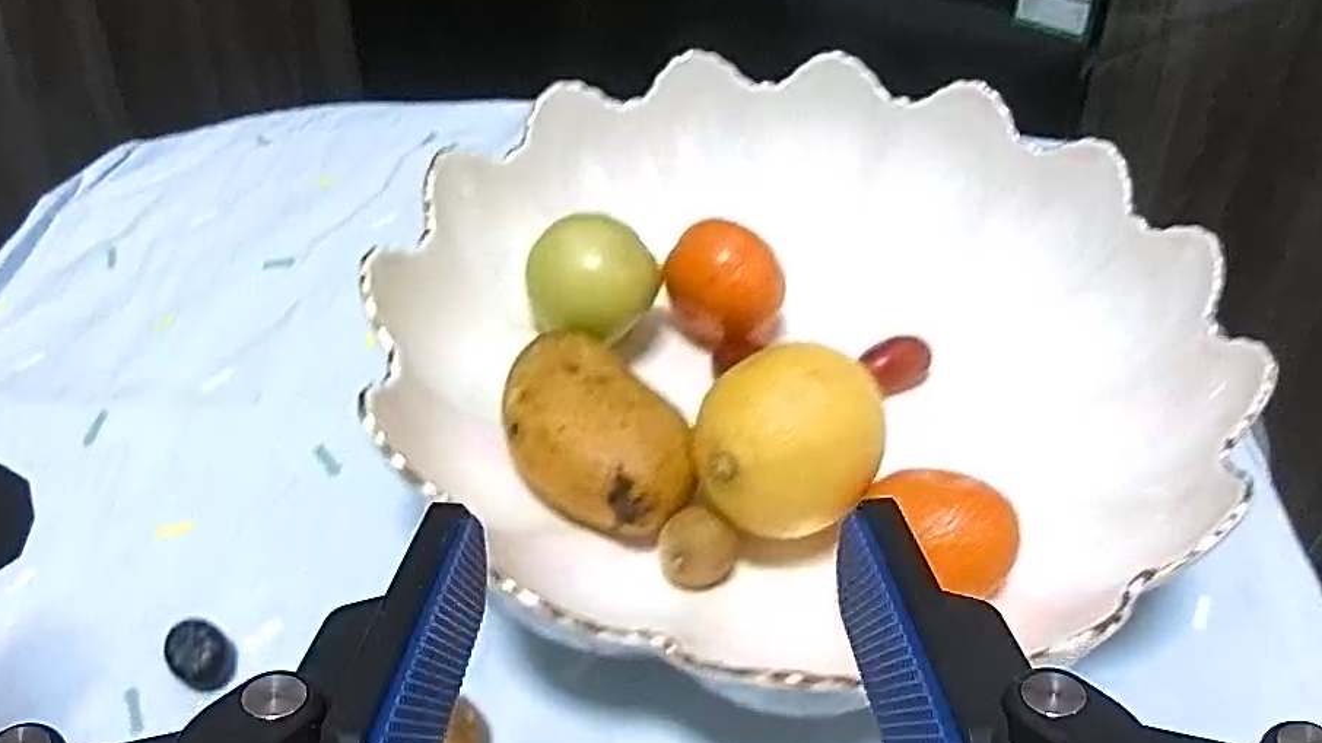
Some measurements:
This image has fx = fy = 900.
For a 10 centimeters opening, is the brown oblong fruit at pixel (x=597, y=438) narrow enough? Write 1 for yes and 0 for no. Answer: 1
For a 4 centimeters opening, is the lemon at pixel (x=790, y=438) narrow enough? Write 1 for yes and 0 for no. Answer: 0
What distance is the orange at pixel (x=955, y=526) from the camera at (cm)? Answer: Around 22.0 centimeters.
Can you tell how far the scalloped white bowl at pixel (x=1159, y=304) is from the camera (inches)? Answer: 11.2 inches from the camera.
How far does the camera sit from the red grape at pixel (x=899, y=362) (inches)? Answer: Around 12.0 inches.
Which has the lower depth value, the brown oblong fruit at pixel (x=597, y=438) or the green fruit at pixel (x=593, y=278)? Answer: The closer one is the brown oblong fruit.
